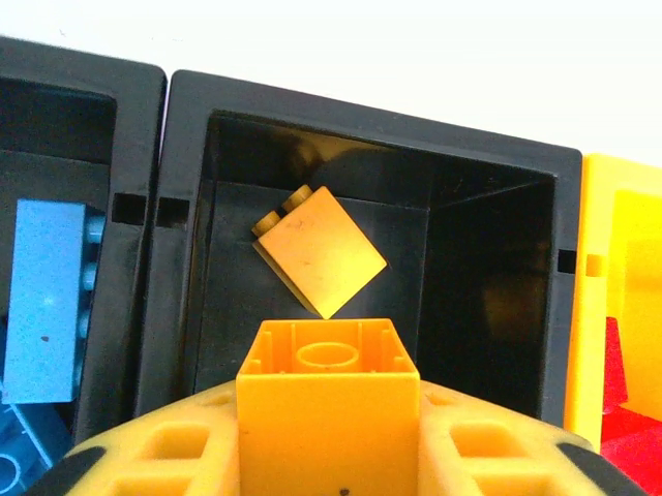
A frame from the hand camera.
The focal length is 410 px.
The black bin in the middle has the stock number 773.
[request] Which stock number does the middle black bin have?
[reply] 773
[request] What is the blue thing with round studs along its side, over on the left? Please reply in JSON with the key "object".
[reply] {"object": "toy building brick"}
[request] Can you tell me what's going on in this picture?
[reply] A gripper holds an orange toy brick over a black bin with another orange brick inside, while neighbouring bins hold blue and red pieces.
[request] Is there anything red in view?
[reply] Yes, on the right side.
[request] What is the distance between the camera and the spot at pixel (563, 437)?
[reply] 64 millimetres
